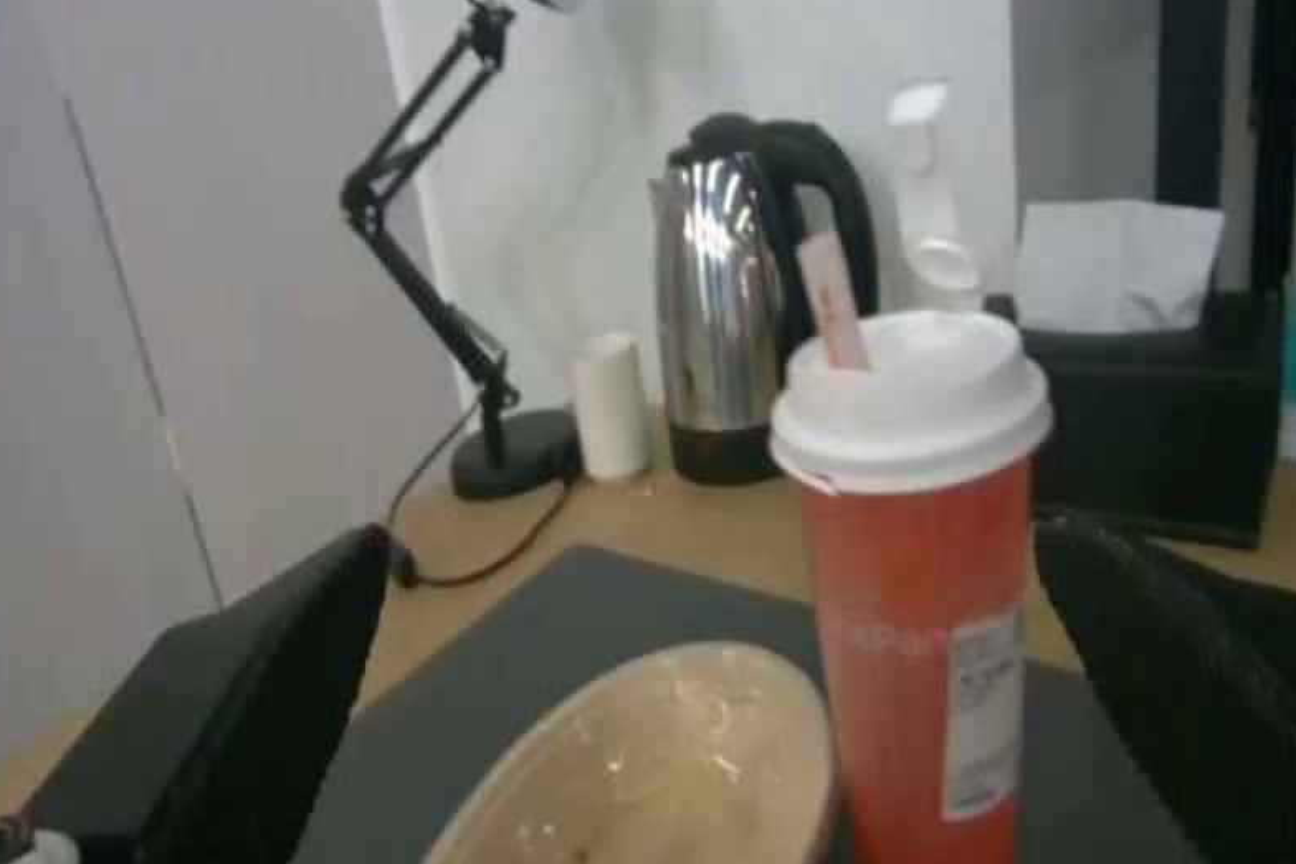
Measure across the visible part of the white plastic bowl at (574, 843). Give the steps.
True span ≈ 16.0 cm
Edge pixels: (432, 849), (829, 833)
Span in pixels = √((829 − 432)² + (849 − 833)²) = 397 px
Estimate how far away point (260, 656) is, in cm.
8.8
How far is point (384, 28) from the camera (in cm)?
113.8
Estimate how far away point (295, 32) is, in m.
1.082
